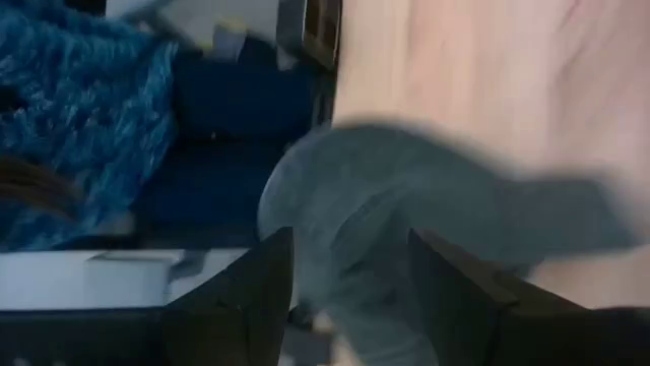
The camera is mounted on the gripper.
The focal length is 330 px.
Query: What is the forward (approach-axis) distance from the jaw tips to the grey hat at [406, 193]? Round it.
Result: 9cm
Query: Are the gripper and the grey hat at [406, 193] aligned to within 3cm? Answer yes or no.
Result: No
